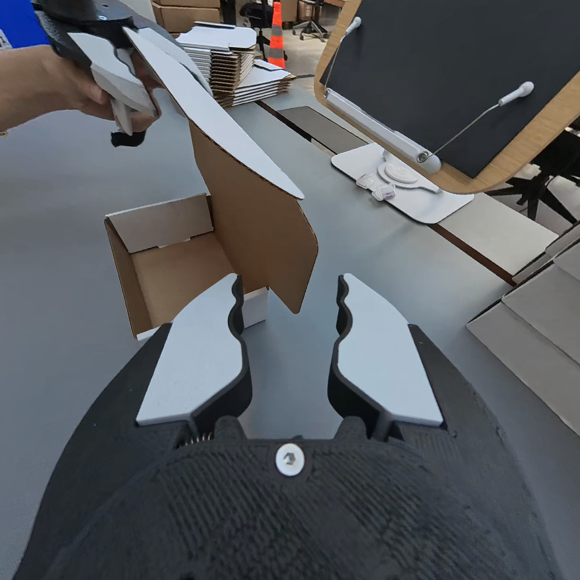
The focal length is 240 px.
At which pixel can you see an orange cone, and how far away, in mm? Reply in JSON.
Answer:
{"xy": [276, 40], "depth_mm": 1877}

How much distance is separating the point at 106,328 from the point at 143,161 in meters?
0.310

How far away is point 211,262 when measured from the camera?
0.950ft

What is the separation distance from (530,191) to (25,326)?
2.229 metres

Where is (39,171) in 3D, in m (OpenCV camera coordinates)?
(-0.372, -0.176, 0.361)

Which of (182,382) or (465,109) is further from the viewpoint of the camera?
(465,109)

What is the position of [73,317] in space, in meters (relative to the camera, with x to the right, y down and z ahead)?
(-0.210, 0.027, 0.236)

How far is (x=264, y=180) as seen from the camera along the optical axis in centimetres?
11.2

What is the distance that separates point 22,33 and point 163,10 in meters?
0.305

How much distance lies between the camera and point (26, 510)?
15.7 cm

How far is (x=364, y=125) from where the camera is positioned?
32.1cm

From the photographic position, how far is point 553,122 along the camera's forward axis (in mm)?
212

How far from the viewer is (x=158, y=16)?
0.597m

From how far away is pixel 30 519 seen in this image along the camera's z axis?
15.5cm

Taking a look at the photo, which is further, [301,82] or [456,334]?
[301,82]

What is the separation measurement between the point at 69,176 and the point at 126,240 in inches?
8.15

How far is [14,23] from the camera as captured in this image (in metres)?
0.512

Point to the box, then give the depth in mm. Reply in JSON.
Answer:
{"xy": [169, 273], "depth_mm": 275}
